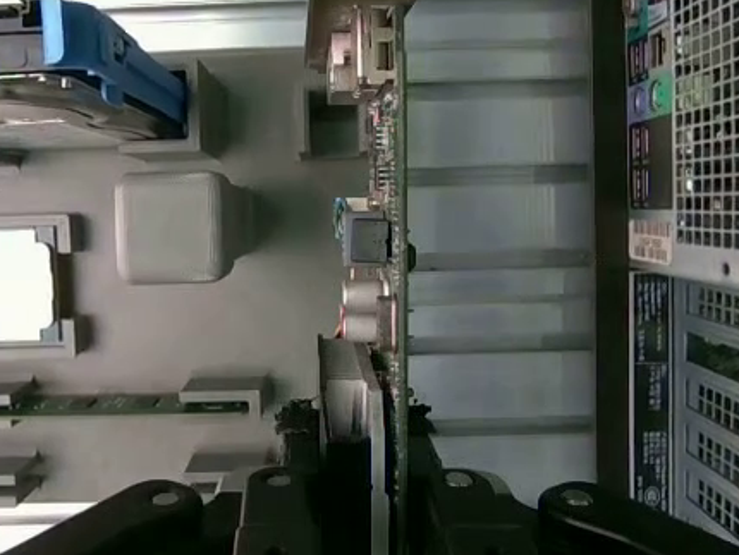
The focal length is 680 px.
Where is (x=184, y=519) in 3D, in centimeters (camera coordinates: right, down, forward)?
(-2.7, 3.5, 9.8)

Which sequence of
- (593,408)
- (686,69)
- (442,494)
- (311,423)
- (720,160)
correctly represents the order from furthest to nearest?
(593,408)
(686,69)
(720,160)
(311,423)
(442,494)

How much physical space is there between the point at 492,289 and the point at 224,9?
0.595 feet

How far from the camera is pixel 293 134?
307 mm

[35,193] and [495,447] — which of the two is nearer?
[35,193]

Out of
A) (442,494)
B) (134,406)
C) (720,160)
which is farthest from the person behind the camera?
(134,406)

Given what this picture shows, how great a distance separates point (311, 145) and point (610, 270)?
14.4 cm

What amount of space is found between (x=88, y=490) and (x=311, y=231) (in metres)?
0.163

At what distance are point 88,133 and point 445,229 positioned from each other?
164 mm

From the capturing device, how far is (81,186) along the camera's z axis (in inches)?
11.92

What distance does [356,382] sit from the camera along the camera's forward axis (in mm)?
135

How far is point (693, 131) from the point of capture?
0.820 ft

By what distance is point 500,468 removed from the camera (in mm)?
331

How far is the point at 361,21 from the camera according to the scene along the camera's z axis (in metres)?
0.129

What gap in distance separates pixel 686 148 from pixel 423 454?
188mm

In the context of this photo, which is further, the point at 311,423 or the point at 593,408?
the point at 593,408

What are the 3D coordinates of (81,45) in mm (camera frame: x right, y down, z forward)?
(-68, -55, 152)

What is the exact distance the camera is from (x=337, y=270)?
31.4 cm

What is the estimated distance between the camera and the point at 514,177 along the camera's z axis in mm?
318

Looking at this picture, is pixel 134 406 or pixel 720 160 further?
pixel 134 406

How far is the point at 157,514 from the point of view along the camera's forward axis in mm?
96

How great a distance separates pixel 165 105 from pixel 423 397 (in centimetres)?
17.9

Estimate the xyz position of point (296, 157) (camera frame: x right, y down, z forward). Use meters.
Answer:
(-0.034, -0.055, 0.307)
